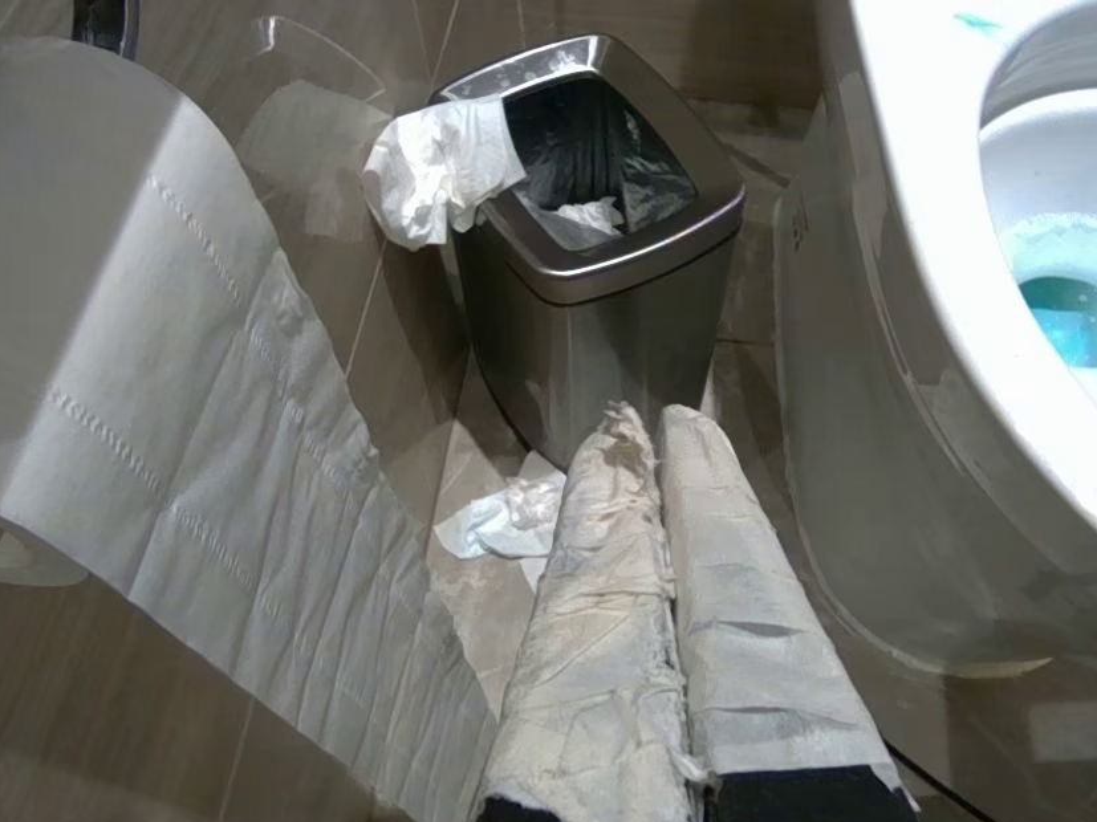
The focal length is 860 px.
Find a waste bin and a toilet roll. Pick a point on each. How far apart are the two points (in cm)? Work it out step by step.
Waste bin: at (594, 306), depth ≈ 61.2 cm
Toilet roll: at (52, 359), depth ≈ 15.2 cm
Difference in the image plane ≈ 15.2 cm
Depth difference = 61.2 − 15.2 = 46.0 cm
Total distance = √(difference in the image plane² + depth difference²) = √(15.2² + 46.0²) = 48.4 cm
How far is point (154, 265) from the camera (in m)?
0.171
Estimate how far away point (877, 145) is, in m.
0.457
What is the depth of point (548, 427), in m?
0.758
